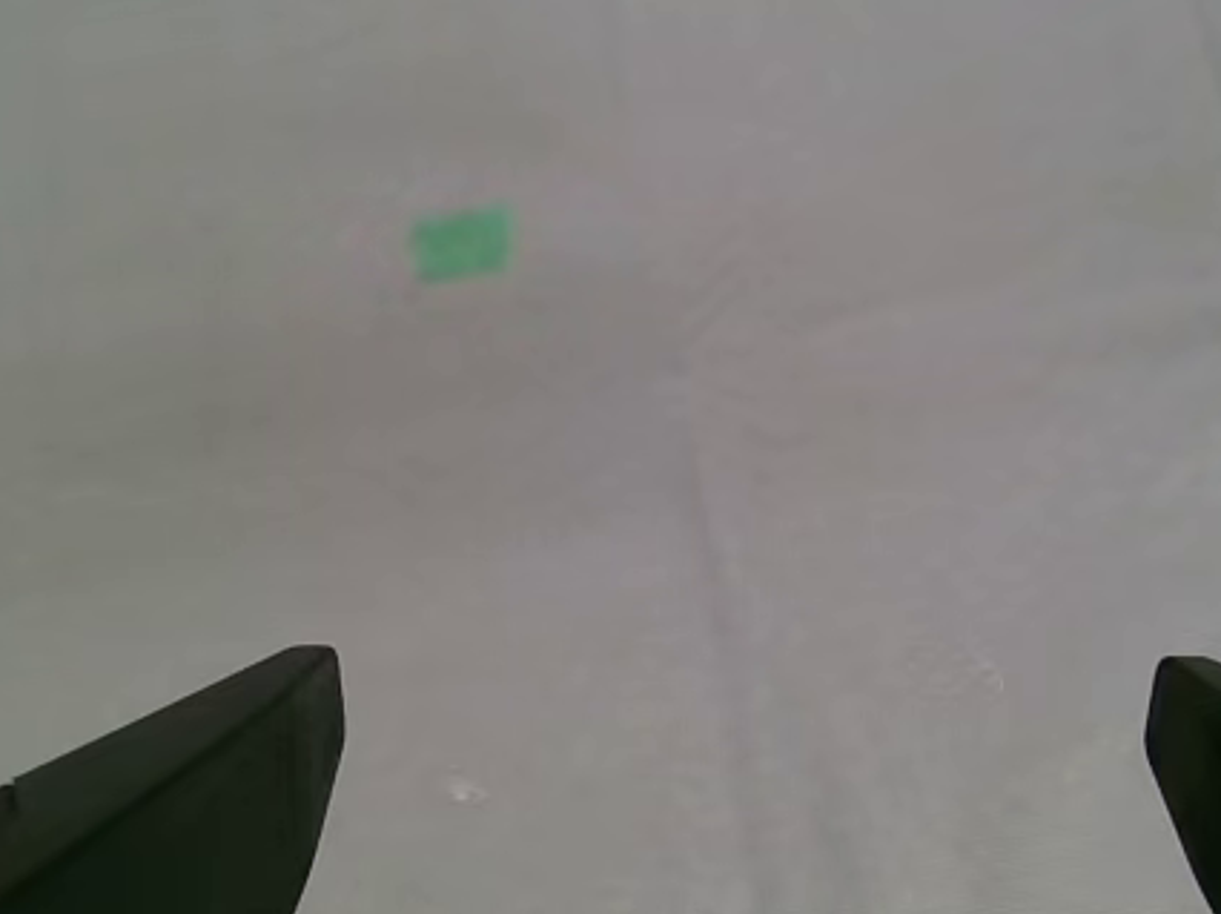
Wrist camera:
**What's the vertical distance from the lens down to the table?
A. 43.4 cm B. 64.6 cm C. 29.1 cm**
C

